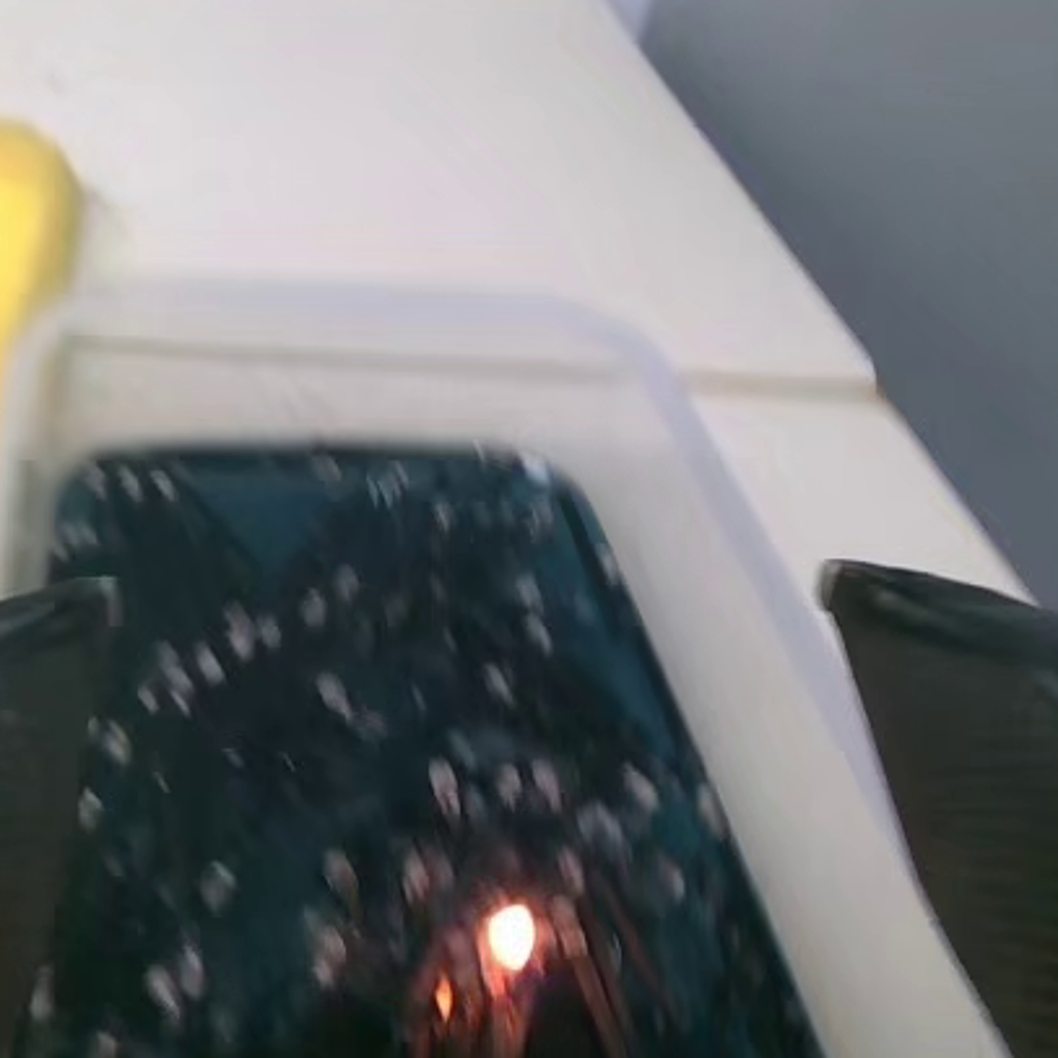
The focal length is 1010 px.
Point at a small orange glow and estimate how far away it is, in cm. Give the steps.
Location: (510, 931)
Endpoints: (510, 905), (510, 970)
Span in pixels = 970 - 905 = 65 px
Physical span ≈ 1.1 cm
Distance = focal length · physical span / span in pixels = 1010 · 1.1 / 65 = 17.1 cm
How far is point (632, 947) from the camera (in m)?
0.18
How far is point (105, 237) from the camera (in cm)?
33.0
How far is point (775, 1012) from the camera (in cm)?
17.6
